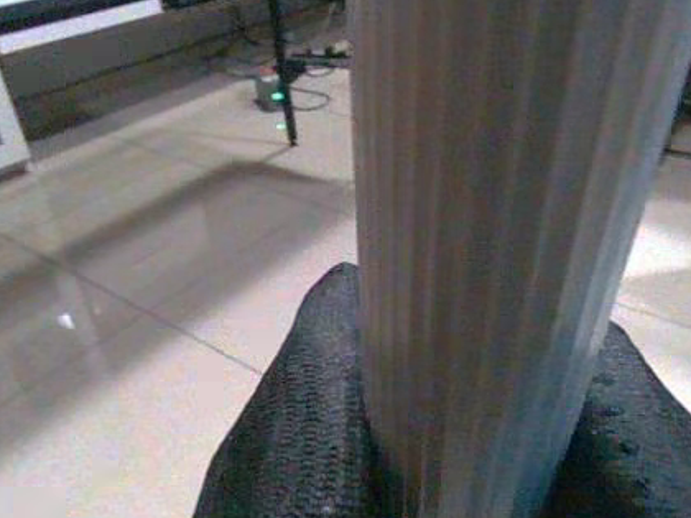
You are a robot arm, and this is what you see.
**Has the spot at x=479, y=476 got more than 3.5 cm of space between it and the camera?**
yes

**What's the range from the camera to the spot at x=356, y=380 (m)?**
0.067 m

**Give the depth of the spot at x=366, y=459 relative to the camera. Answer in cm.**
6.2 cm

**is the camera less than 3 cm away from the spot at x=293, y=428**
no

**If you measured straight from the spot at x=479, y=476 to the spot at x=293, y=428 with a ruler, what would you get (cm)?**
1.7 cm

